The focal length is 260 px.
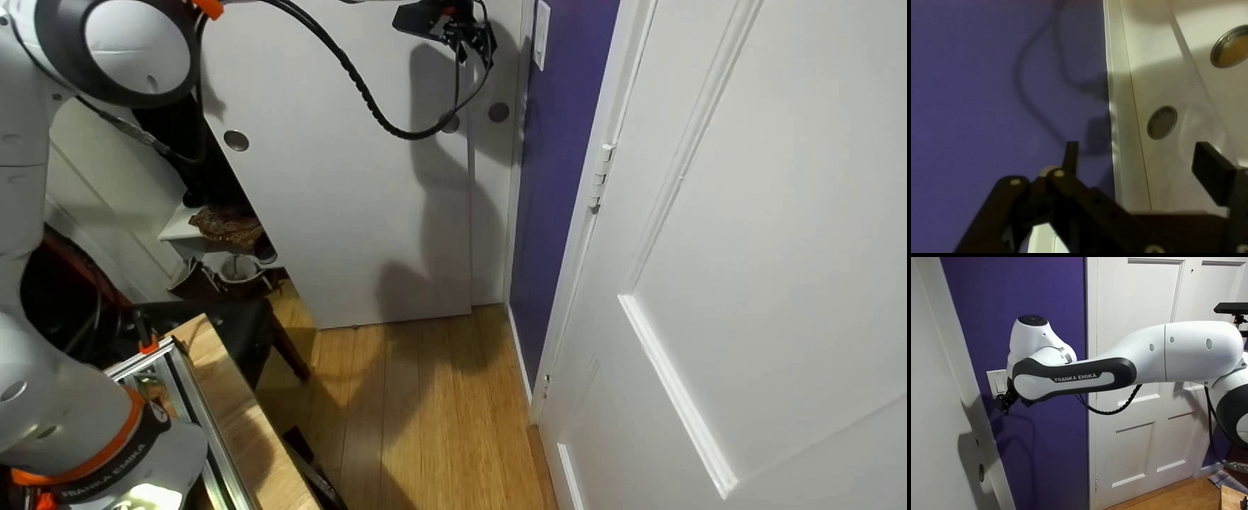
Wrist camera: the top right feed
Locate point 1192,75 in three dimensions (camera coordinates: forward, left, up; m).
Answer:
(0.400, -0.179, 0.079)

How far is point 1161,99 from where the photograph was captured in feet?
1.460

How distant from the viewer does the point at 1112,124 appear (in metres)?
0.446

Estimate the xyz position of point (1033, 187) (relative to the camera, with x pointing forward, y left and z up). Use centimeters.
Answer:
(11.9, 2.1, -2.8)

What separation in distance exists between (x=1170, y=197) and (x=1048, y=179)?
0.291m

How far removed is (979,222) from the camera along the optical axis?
0.294 ft

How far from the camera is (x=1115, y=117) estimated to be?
45.0 cm

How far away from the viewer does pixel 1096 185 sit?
1.167 feet

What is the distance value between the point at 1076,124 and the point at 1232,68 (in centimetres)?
22.4

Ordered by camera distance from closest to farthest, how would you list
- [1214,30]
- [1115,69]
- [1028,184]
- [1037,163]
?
[1028,184]
[1037,163]
[1214,30]
[1115,69]

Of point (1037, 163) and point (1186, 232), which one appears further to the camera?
point (1037, 163)

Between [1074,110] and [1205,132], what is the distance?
189 millimetres

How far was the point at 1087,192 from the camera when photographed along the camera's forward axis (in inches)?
3.94

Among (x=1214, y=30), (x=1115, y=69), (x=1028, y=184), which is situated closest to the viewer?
(x=1028, y=184)

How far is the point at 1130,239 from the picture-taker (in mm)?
73

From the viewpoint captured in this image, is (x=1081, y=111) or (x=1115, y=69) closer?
(x=1081, y=111)

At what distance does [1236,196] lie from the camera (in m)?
0.095

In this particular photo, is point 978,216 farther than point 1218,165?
No

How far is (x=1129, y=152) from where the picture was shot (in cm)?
41.5

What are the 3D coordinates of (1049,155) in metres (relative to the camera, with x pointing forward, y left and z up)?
(0.322, 0.038, -0.036)

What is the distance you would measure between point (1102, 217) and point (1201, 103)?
335 mm

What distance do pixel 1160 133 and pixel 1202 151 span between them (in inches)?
10.72

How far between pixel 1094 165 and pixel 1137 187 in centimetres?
7.4
